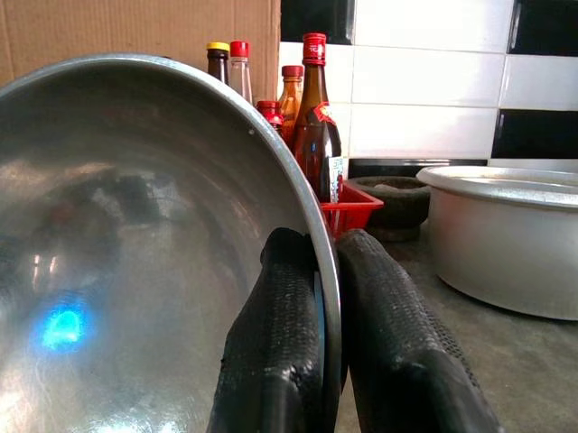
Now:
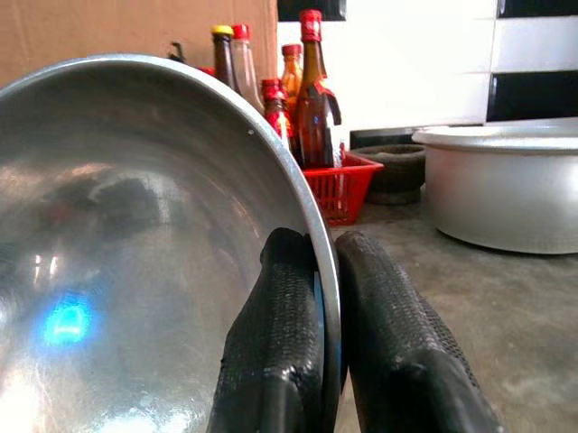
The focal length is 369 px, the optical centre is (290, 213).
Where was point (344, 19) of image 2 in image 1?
[350, 43]
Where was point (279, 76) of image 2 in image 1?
[278, 97]
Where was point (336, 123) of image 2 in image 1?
[335, 153]
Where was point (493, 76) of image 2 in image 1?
[500, 111]
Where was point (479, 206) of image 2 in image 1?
[487, 259]
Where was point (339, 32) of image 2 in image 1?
[344, 59]
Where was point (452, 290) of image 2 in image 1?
hidden
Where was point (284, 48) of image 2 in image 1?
[284, 68]
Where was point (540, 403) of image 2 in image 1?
out of view
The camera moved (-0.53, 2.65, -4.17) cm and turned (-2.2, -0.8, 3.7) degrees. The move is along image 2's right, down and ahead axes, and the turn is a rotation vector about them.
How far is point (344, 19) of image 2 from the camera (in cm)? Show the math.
Match in image 1: (350, 43)
Lens distortion: small
With the camera's turn undone = (350, 43) rotated by (2.2, 0.8, -3.7) degrees = (345, 21)
Disparity in y = 21 - 19 = 2 px, too small to triangulate
Depth by eye ≈ 67.4 cm
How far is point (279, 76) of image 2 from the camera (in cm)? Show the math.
Match in image 1: (278, 97)
Lens distortion: small
With the camera's turn undone = (278, 97) rotated by (2.2, 0.8, -3.7) degrees = (275, 82)
Disparity in y = 82 - 76 = 6 px, too small to triangulate
Depth by eye ≈ 65.9 cm
